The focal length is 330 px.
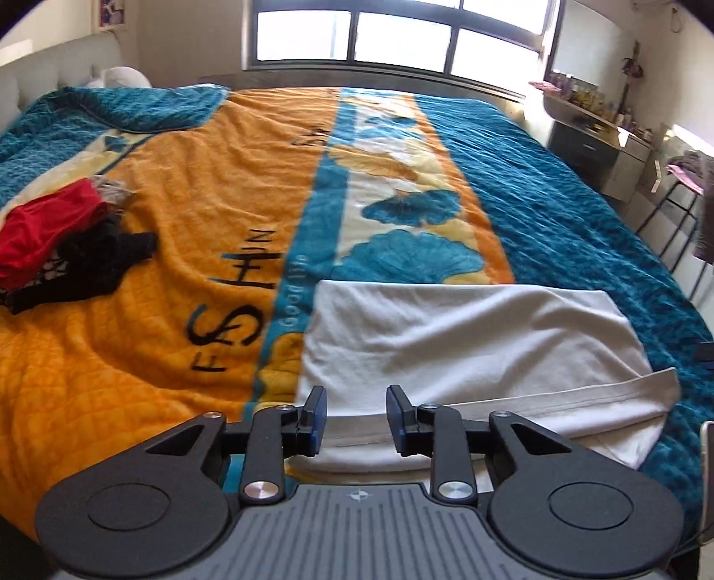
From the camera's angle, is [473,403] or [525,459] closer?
[525,459]

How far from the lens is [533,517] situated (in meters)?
0.047

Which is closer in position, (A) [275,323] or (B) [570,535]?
(B) [570,535]

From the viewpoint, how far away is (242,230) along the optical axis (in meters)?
0.446

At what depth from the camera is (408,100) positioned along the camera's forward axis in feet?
3.816

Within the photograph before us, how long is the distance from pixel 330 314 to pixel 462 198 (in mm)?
380

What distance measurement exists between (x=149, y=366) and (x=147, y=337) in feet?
0.110

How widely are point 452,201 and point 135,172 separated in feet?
2.373

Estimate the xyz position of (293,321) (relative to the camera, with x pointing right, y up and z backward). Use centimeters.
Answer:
(-7.1, -0.8, -34.8)

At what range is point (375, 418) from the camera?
0.260 m

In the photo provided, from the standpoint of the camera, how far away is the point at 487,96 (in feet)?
5.564

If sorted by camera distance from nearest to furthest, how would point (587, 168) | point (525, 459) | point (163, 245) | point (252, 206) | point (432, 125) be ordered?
point (525, 459), point (163, 245), point (252, 206), point (432, 125), point (587, 168)

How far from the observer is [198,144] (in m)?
0.728

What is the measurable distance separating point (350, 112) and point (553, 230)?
0.760 m

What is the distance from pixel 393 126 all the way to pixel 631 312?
802 mm

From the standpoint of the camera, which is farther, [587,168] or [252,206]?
[587,168]

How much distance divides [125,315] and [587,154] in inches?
90.86

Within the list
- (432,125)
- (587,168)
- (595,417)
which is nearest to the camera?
(595,417)

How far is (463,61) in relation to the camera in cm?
162.4

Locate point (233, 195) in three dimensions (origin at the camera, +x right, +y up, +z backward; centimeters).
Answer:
(-22.5, 20.8, -52.8)

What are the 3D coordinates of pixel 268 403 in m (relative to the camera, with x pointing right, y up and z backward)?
(-0.080, -0.077, -0.272)

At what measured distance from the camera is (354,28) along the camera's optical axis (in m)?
1.497

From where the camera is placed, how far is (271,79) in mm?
1635
